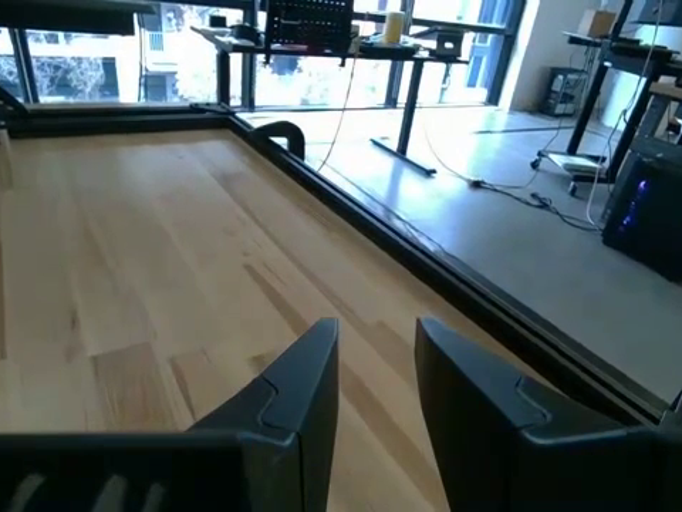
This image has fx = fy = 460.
point x=679, y=114 depth beyond point x=10, y=280:
254 cm.
measured depth of point x=147, y=115:
71 cm.
point x=323, y=309-point x=405, y=142 closer to camera:
Point x=323, y=309.
point x=503, y=61 depth (from camera):
467 cm.
